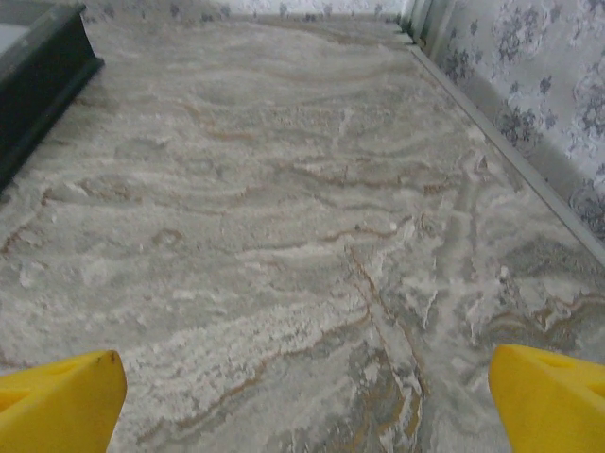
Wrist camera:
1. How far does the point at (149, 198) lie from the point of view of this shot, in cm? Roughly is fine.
21
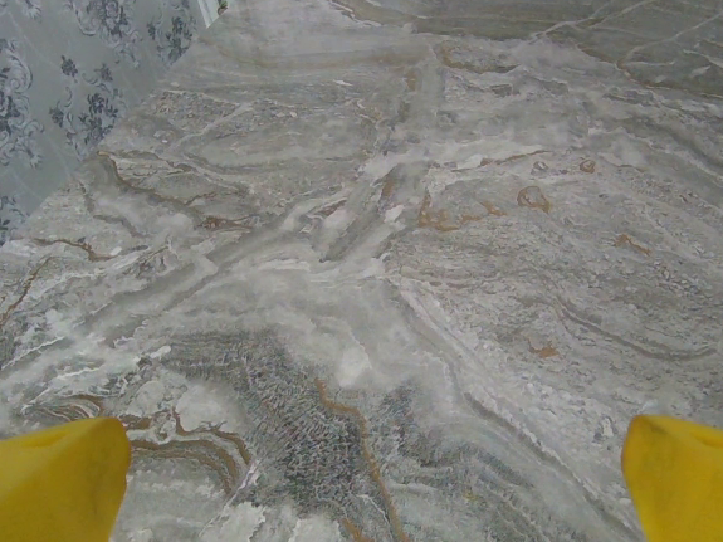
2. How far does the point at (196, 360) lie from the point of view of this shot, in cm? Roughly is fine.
18
